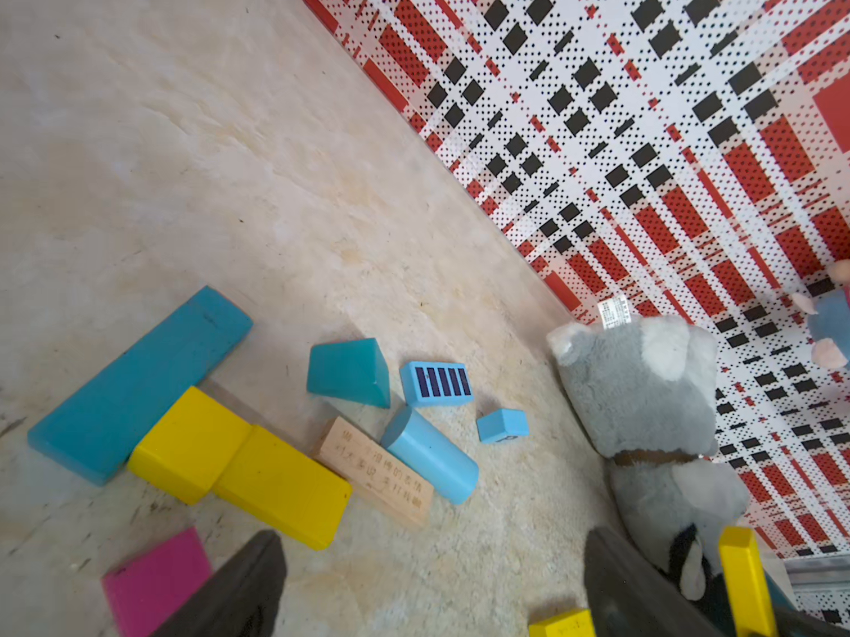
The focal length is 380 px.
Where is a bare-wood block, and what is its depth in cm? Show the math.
Pixel: (394, 488)
Endpoints: (323, 435), (428, 515)
Size in the image = sqrt((428 - 323)^2 + (515 - 435)^2) = 132 px
Real size ≈ 7.7 cm
Depth = focal length * real size / size in the image = 380 * 7.7 / 132 = 22.2 cm
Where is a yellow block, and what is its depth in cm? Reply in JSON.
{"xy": [180, 457], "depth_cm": 14.5}
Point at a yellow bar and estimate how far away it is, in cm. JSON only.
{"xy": [743, 570], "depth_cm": 21.2}
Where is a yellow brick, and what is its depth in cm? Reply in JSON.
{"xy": [563, 636], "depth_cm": 25.0}
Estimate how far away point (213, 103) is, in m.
0.273
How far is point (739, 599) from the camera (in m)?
0.212
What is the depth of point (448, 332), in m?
0.334
